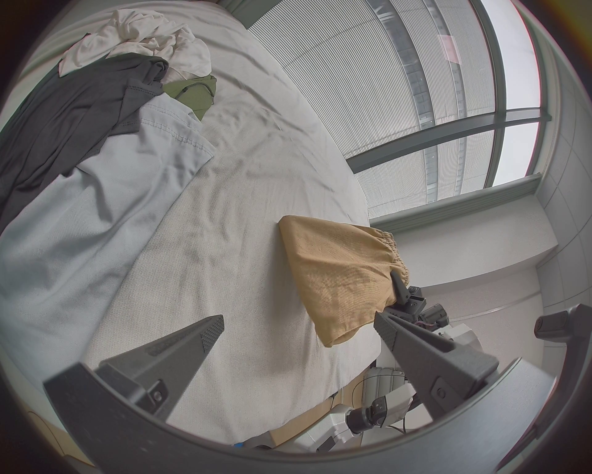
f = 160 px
The point at (281, 180) lies at roughly 392 millimeters from the camera.
From the point at (345, 127) to the point at (277, 321) it is 1406 millimeters.
The point at (352, 219) sits 867 millimeters from the camera.
Taking depth into account, the point at (404, 277) and the point at (269, 193) are 335 millimeters apart.
The range from the camera to the point at (404, 277) is 279 millimeters.
From the viewpoint of this photo, the point at (345, 127) is 1110 millimeters away.
Straight-line distance, the point at (281, 180) to the point at (352, 219): 595 millimeters.
Seen from the camera, the point at (277, 321) lies at a depth of 281 millimeters.
